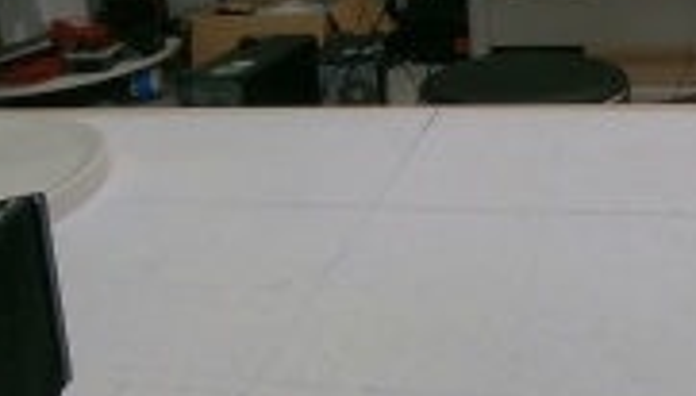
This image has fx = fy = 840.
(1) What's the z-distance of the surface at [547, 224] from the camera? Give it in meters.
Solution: 0.325 meters
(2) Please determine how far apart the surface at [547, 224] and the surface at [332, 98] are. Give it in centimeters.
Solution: 159.5 centimeters
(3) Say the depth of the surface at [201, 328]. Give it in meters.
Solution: 0.280 meters
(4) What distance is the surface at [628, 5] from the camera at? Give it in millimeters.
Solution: 1896 millimeters
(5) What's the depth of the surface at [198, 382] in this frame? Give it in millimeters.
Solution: 252 millimeters
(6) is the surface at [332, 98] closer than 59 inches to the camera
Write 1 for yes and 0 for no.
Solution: 0
